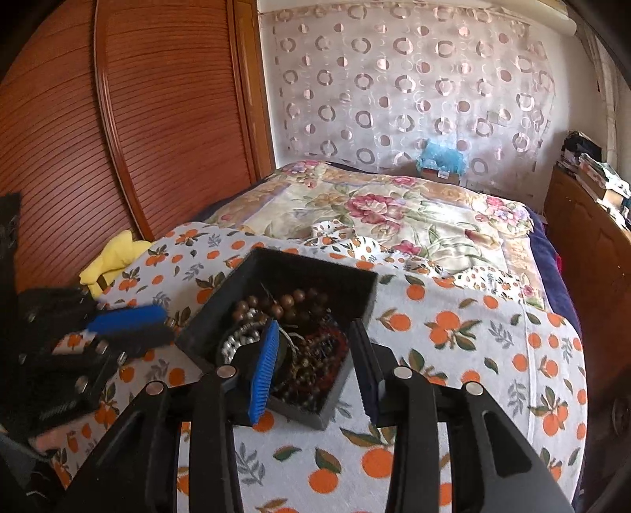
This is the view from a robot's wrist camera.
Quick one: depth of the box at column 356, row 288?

210mm

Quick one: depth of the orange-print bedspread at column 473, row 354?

186mm

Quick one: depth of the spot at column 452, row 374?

176mm

